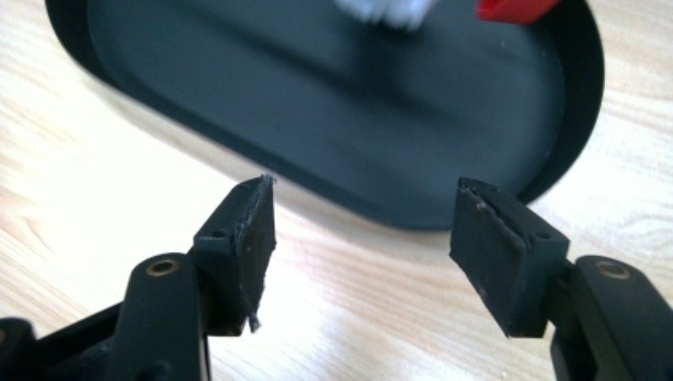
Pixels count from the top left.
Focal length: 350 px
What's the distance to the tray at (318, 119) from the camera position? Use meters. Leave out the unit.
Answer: 0.191
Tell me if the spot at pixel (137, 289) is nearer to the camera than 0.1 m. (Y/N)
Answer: Y.
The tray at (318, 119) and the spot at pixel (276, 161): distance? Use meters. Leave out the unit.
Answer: 0.032
